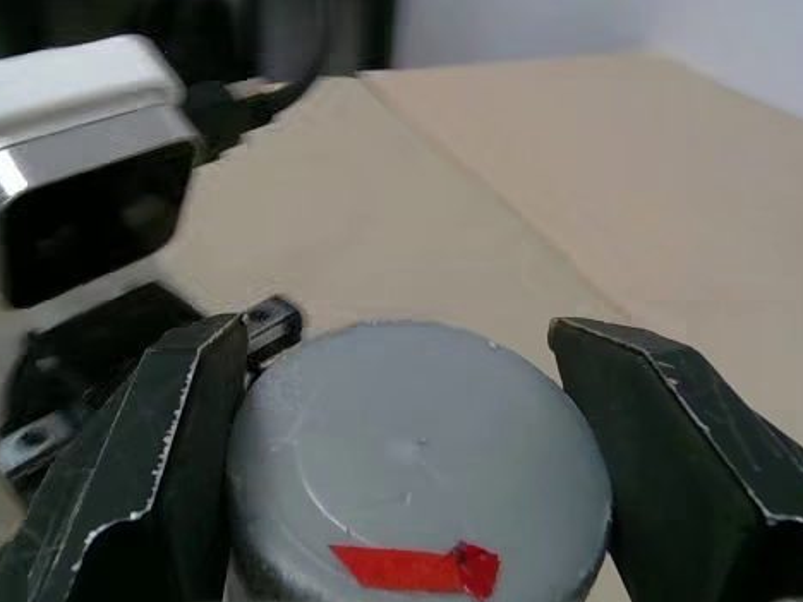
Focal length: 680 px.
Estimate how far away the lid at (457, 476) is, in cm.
7.9
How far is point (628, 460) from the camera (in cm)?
7.9
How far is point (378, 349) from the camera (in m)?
0.092
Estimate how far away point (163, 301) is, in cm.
16.5
